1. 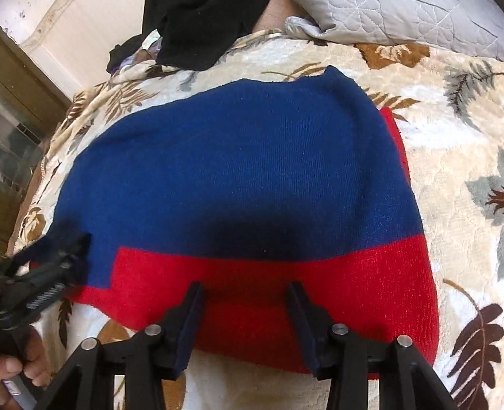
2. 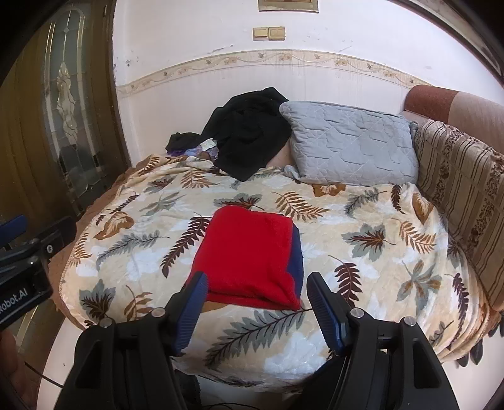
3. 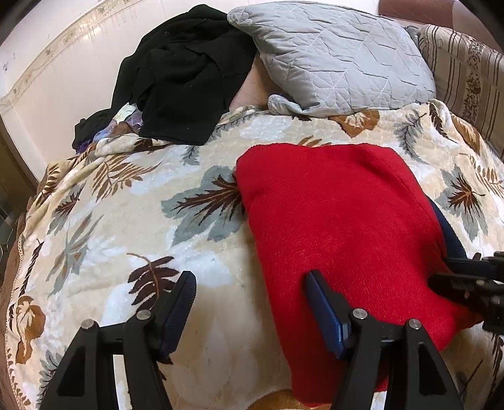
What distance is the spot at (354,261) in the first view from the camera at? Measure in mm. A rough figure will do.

110 millimeters

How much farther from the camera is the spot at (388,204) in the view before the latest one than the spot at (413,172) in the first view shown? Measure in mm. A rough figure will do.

404 millimeters

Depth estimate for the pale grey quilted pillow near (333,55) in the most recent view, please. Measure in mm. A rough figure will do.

319 millimeters

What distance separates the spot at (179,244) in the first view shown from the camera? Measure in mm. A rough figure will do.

145 millimeters

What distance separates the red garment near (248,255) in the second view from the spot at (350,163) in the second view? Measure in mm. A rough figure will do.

511 millimeters

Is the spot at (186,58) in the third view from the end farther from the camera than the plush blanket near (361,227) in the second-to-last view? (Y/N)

N

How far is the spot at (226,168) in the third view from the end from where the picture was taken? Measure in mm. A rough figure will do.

163 millimeters

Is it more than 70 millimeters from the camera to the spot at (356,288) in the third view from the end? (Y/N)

Y

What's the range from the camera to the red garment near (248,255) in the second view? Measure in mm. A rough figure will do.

344 millimeters

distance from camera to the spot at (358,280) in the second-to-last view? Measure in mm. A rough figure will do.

344 millimeters

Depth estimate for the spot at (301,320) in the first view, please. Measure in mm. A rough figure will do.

83 millimeters

